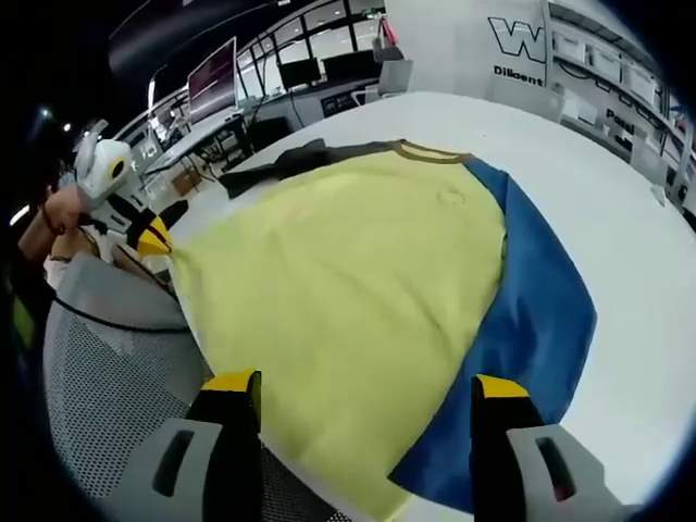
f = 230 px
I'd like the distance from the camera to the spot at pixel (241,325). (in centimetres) 18.2cm
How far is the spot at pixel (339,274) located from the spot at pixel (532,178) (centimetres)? 33.1cm
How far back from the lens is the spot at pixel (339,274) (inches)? 7.9in
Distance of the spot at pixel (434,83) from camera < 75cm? No
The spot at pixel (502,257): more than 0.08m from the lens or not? Yes
